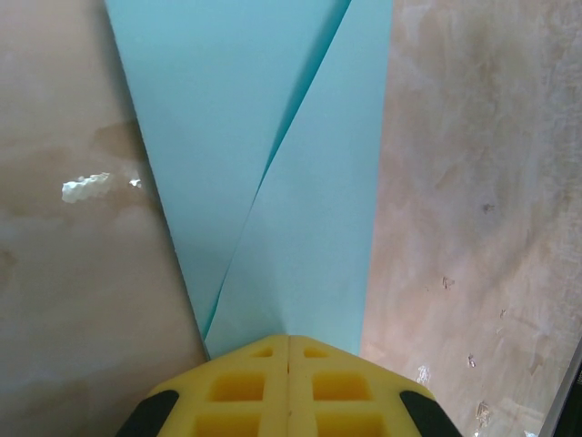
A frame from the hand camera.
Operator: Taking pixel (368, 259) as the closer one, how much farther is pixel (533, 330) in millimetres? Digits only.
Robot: 142
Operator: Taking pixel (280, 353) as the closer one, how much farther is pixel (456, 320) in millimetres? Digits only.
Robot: 91
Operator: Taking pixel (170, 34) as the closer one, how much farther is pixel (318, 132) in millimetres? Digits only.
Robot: 28
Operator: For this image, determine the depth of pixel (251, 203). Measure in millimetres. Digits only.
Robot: 84
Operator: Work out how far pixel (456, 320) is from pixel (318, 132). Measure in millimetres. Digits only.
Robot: 124
